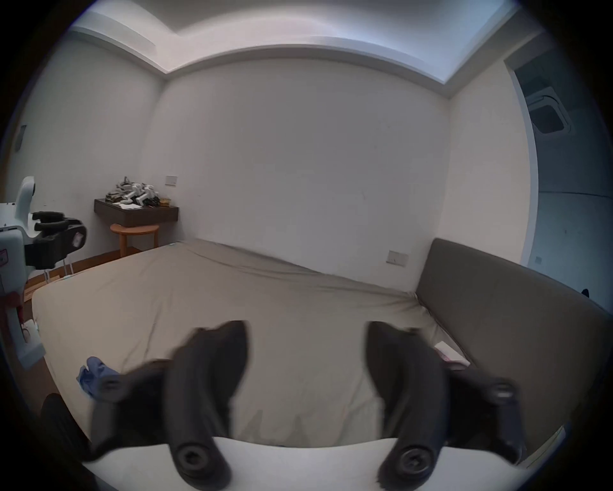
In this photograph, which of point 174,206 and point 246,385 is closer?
point 246,385

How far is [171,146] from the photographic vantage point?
135.1 cm

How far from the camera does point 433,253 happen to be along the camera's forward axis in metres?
1.161

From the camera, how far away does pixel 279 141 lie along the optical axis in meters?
1.259

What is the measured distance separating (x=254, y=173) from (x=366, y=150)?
2.912ft

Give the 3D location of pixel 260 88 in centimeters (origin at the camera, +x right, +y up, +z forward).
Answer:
(-40.7, 139.2, 116.9)

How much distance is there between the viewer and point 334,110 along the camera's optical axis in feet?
3.813

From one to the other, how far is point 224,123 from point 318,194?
108.2 cm

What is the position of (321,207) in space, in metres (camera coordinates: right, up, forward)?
(0.106, 0.281, 1.324)

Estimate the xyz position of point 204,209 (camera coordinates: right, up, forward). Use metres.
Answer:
(-0.914, 0.323, 1.435)

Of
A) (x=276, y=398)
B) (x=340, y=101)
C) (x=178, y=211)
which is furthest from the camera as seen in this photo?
(x=178, y=211)

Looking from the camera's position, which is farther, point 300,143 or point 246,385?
point 300,143

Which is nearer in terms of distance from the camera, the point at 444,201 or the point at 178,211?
the point at 444,201

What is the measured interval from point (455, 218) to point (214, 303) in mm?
1579

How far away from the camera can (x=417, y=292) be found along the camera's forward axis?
126.1cm

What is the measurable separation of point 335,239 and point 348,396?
1076 millimetres

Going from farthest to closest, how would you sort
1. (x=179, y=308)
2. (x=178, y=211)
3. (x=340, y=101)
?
(x=178, y=211), (x=340, y=101), (x=179, y=308)

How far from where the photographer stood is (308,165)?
1.274 meters

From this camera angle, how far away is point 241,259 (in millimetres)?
1264

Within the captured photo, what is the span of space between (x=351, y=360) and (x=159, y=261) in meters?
1.158

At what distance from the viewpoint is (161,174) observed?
4.659 feet

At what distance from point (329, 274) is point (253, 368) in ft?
3.348

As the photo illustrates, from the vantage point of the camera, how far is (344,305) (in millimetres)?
962
